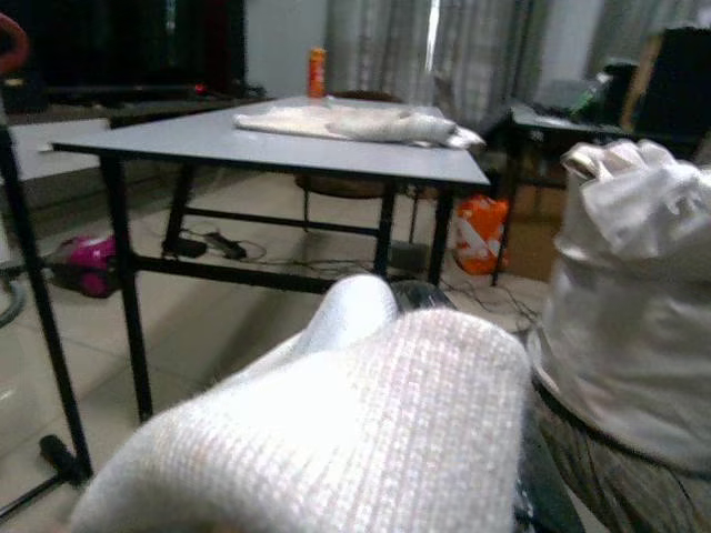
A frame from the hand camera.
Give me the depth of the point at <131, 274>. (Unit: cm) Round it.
88 centimetres
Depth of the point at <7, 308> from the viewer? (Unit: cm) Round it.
138 centimetres
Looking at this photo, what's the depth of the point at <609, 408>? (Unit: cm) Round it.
55 centimetres
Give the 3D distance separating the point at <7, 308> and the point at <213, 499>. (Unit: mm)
1683 millimetres
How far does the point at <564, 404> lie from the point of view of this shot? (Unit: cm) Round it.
61 centimetres
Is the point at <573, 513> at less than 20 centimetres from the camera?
yes
